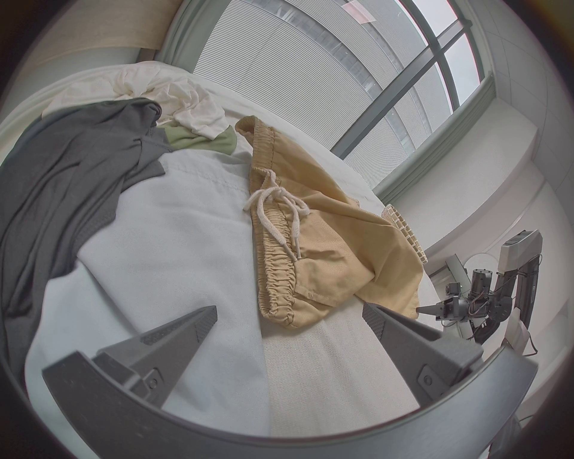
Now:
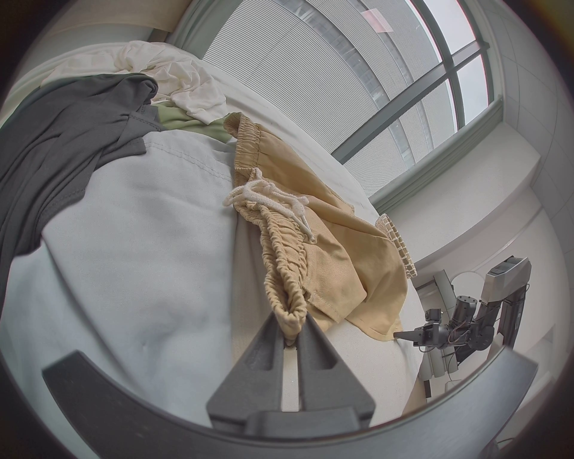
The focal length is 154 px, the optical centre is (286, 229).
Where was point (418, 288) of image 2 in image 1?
[431, 275]
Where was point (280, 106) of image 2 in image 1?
[275, 109]
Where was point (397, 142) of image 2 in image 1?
[394, 131]
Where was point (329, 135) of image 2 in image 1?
[326, 132]
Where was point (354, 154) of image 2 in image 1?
[353, 148]
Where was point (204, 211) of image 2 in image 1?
[223, 220]
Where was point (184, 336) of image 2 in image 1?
[220, 329]
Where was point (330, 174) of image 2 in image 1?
[331, 171]
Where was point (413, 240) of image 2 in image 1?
[421, 227]
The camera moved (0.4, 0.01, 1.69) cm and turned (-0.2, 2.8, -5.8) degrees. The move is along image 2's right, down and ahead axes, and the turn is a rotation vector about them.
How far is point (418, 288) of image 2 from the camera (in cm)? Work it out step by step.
Match in image 1: (431, 275)
Lens distortion: too large to triangulate
Estimated depth ≈ 173.2 cm
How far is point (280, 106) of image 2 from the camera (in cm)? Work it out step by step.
Match in image 1: (275, 109)
Lens distortion: too large to triangulate
Estimated depth ≈ 94.6 cm
